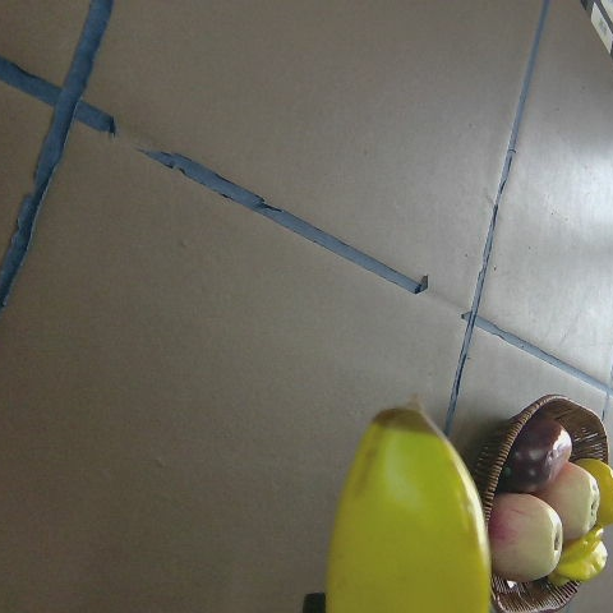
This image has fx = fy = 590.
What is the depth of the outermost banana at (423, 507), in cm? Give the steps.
Physical span ≈ 3.3 cm
Opposite edges: (339, 507), (479, 507)
Span in pixels = 479 - 339 = 140 px
Depth = focal length * physical span / span in pixels = 590 * 3.3 / 140 = 13.9 cm
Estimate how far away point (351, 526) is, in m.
0.136
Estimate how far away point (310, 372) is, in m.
0.421
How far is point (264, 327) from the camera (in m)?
0.387
